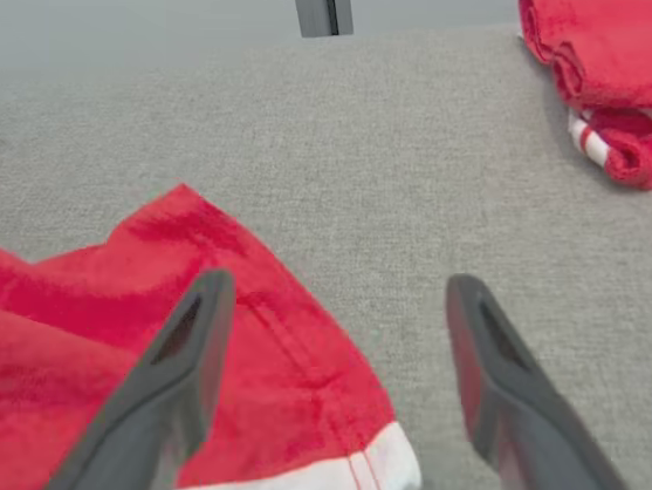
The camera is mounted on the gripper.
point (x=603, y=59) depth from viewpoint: 9.0 inches
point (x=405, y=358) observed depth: 6.9 inches
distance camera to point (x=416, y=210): 8.9 inches
